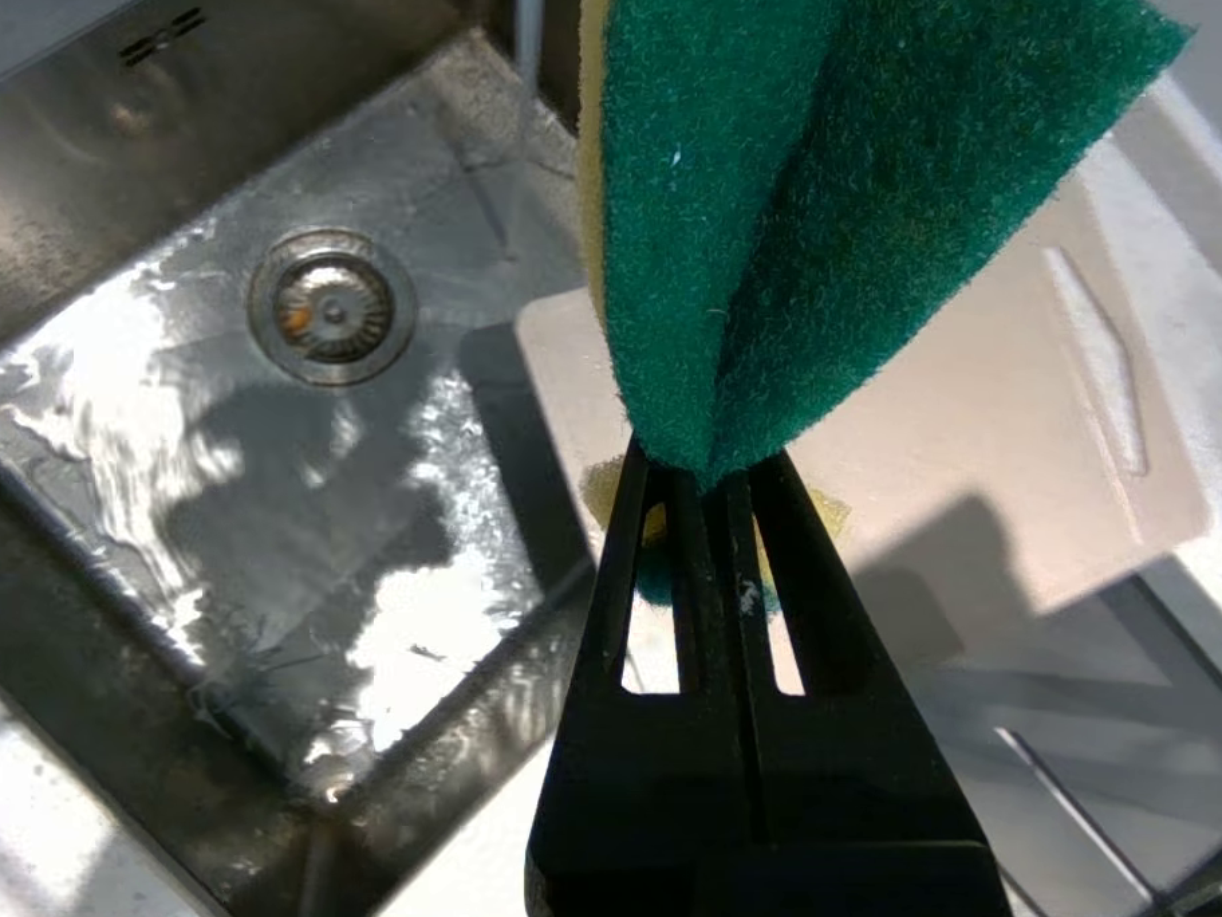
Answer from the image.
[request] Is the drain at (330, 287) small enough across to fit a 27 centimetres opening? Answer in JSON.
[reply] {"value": true}
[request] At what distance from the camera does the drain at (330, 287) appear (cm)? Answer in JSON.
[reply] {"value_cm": 62}
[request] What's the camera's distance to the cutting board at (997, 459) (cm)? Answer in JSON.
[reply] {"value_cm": 53}
